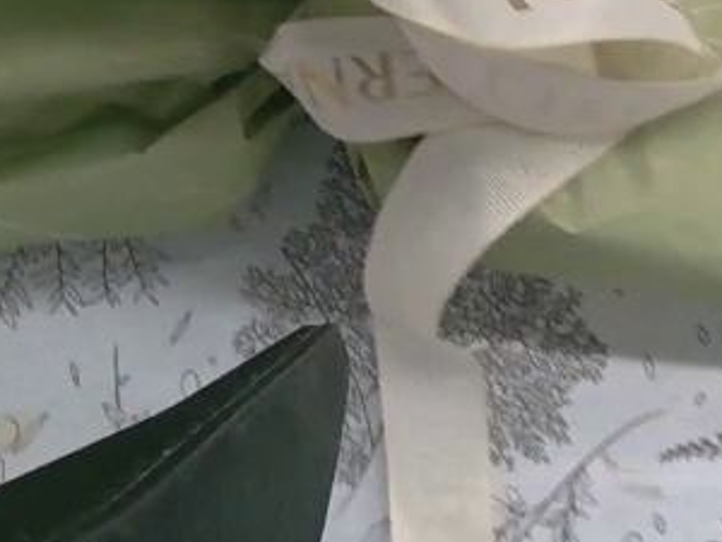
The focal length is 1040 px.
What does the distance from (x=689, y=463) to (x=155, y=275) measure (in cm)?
13.9

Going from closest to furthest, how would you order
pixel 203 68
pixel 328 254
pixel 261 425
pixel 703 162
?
pixel 261 425 < pixel 703 162 < pixel 203 68 < pixel 328 254

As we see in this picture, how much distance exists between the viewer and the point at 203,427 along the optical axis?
0.112 metres

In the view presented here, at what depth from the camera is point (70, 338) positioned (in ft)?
0.906

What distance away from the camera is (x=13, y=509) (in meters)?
0.095

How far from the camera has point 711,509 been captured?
9.32 inches

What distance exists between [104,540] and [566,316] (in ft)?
0.592

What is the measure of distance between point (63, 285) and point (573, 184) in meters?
0.144

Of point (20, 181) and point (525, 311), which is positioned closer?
point (20, 181)

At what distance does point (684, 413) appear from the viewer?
0.243m

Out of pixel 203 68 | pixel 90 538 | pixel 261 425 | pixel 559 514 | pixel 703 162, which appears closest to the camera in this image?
pixel 90 538

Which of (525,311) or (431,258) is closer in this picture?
(431,258)

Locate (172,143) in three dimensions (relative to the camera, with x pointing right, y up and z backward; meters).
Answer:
(-0.036, 0.026, -0.224)

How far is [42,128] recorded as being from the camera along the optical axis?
0.742 ft

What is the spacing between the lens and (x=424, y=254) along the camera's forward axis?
0.627ft

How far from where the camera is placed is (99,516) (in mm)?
91

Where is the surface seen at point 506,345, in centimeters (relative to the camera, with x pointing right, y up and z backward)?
(3.6, -1.8, -25.5)

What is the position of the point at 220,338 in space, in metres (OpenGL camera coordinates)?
(-0.032, -0.016, -0.269)

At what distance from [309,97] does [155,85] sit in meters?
0.036

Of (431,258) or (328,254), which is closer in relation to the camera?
(431,258)

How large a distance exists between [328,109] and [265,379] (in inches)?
3.39

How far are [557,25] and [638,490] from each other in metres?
0.140

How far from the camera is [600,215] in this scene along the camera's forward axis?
187 millimetres
